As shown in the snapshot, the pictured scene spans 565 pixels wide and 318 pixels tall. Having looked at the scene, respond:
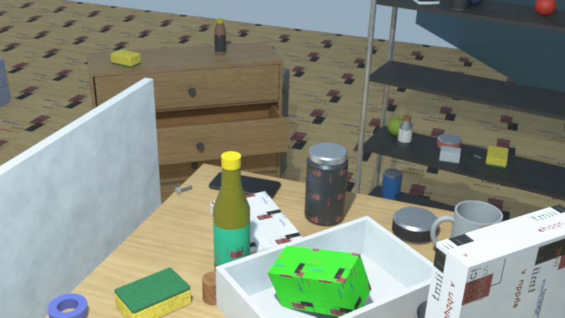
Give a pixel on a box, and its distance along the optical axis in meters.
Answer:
(320, 280), 0.962 meters

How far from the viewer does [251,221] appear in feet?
4.038

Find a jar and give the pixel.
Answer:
(326, 183)

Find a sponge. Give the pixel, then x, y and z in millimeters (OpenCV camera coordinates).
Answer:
(153, 295), at (-199, 211, 1017)

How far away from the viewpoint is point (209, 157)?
2.416m

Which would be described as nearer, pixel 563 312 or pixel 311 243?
pixel 563 312

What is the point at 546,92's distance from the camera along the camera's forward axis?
2.190 m

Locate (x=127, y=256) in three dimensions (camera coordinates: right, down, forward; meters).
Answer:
(-0.273, 0.172, 1.165)

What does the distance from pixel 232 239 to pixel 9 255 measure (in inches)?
15.08

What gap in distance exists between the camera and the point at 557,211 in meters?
0.807

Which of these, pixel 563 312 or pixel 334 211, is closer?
pixel 563 312

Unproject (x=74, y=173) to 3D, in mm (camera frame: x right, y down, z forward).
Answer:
(-391, 27, 1236)

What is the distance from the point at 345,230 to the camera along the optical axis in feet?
3.731

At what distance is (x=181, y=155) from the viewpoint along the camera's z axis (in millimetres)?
2381

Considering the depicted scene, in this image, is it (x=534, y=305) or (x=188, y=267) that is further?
(x=188, y=267)

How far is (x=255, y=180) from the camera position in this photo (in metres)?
1.411

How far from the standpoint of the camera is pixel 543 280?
78.1 cm

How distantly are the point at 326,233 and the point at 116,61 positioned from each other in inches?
60.08

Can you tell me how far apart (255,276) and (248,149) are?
4.614 feet

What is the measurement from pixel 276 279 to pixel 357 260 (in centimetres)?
13.0
